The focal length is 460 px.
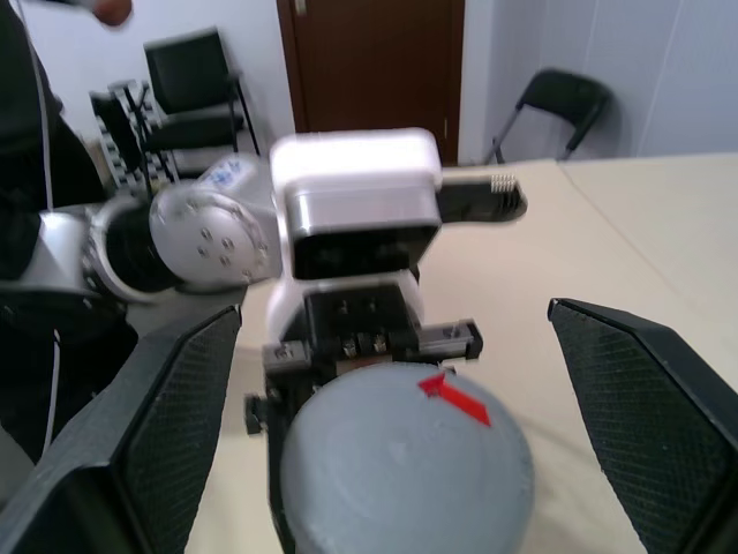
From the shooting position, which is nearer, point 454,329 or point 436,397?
point 436,397

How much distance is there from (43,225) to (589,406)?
296 millimetres

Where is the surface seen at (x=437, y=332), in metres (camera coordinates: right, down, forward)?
(0.026, 0.021, 0.159)

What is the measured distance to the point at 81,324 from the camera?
28.1cm

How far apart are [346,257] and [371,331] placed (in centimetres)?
3.0

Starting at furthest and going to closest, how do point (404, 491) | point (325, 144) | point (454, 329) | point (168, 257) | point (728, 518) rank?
1. point (168, 257)
2. point (454, 329)
3. point (325, 144)
4. point (404, 491)
5. point (728, 518)

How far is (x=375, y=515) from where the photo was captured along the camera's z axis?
0.08 m

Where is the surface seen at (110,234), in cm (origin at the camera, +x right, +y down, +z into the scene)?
(-14.4, -2.3, 25.4)

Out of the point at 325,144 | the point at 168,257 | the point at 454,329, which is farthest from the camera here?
the point at 168,257

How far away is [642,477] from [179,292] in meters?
0.27

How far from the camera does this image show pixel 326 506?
0.259ft

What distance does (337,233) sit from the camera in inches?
4.38

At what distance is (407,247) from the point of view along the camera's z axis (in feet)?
0.43

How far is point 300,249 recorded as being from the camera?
11.6cm

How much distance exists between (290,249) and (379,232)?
0.03m

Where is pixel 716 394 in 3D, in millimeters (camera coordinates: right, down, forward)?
(50, 17, 62)

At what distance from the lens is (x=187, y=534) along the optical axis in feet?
0.24

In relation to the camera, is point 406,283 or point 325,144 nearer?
point 325,144

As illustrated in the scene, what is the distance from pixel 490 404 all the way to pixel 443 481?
24 millimetres

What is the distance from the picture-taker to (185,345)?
74mm

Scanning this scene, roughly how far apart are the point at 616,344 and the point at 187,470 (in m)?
0.07

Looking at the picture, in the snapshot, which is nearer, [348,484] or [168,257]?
[348,484]

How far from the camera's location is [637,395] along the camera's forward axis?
0.07 metres
